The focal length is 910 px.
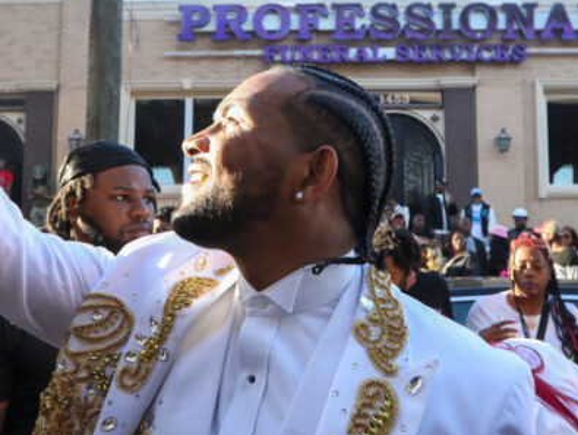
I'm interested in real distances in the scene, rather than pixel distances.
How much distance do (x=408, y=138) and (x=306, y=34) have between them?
300 centimetres

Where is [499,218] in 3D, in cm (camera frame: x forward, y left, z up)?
(1778, -415, -3)

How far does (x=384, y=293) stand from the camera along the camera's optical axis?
1.92 m

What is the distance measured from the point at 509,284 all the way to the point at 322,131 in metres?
4.84

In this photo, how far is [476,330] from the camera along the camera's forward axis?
5483 mm

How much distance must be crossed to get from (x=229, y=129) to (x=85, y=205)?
1.50 m

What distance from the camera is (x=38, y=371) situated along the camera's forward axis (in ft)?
9.06

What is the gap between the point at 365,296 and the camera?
6.23 ft

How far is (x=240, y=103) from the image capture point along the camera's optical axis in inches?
75.2

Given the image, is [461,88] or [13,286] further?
[461,88]

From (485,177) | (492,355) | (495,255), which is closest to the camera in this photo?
(492,355)

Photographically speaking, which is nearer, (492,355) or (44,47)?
(492,355)

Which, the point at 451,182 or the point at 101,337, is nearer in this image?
the point at 101,337

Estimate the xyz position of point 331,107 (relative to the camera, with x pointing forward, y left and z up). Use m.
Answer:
(1.95, -0.09, 0.24)

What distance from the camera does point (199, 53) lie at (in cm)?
1870

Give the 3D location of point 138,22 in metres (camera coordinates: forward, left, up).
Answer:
(18.84, 3.09, 4.01)

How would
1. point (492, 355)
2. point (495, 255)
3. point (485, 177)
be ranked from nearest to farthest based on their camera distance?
point (492, 355)
point (495, 255)
point (485, 177)

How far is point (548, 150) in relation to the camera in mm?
18381

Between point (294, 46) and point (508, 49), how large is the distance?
437 centimetres

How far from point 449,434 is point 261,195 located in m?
0.60

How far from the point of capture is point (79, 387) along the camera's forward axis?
1881mm

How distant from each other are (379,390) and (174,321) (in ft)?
1.50

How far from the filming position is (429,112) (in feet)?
60.6
